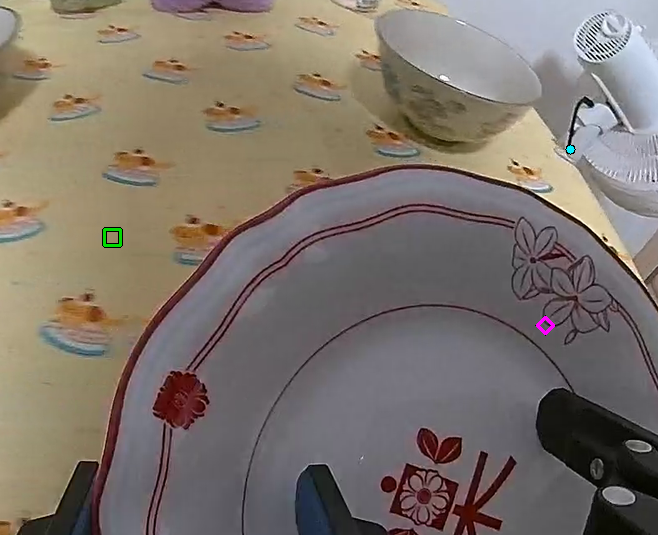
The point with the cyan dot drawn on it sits 658 millimetres from the camera.
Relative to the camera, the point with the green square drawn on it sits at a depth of 262 millimetres.
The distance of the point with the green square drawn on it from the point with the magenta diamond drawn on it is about 220 millimetres.
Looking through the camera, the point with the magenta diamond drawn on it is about 144 millimetres away.
